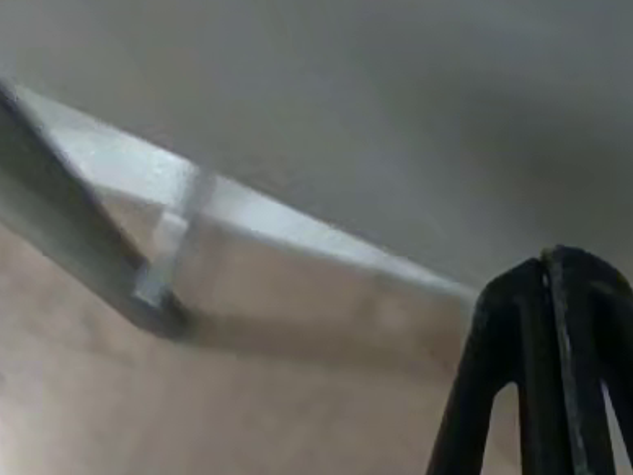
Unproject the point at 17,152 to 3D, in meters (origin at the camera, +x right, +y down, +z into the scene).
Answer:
(-0.164, -0.045, 0.630)

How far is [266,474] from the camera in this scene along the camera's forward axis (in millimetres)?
823

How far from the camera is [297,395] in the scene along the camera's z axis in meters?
0.84

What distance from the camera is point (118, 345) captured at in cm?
89.0

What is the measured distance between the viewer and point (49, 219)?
2.208 feet

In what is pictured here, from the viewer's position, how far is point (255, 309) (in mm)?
871

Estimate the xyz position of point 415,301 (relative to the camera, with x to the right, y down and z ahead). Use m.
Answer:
(0.082, 0.052, 0.842)

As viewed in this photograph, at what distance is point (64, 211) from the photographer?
0.69 meters

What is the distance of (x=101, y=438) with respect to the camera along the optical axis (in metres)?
0.86

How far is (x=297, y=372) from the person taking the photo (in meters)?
0.84

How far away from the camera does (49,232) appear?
0.69 m
